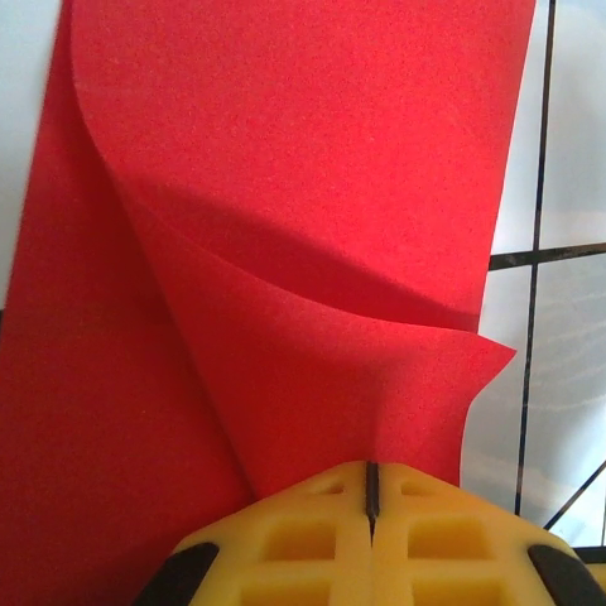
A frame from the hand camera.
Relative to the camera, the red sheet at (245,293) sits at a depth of 71 mm.
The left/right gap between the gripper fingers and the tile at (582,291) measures 76 mm right.
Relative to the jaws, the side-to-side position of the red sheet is 18 mm left.
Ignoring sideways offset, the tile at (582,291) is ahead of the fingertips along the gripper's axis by 93 mm.
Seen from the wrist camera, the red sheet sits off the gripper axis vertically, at 42 mm up.
